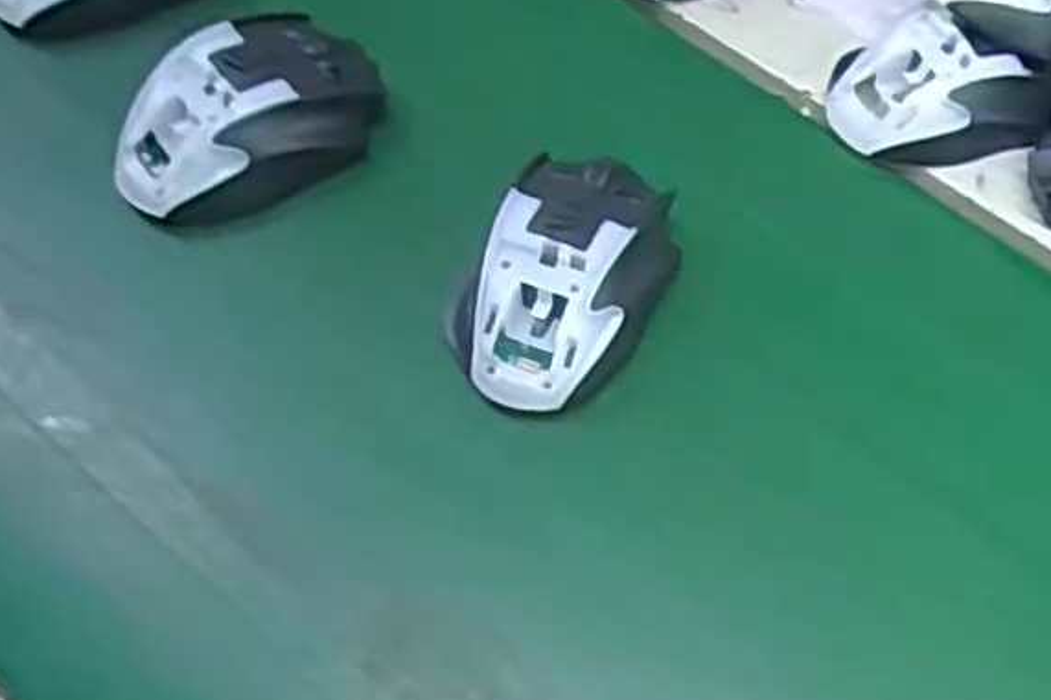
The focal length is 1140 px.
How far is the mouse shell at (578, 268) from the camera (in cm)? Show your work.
Edges: (624, 163), (501, 410)
Actual size ≈ 11.1 cm
Size in the image = √((624 - 501)² + (410 - 163)²) = 276 px
Distance = focal length × actual size / size in the image = 1140 × 11.1 / 276 = 45.8 cm
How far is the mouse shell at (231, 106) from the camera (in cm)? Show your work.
Edges: (114, 184), (369, 56)
Actual size ≈ 12.3 cm
Size in the image = √((369 - 114)² + (184 - 56)²) = 285 px
Distance = focal length × actual size / size in the image = 1140 × 12.3 / 285 = 49.2 cm
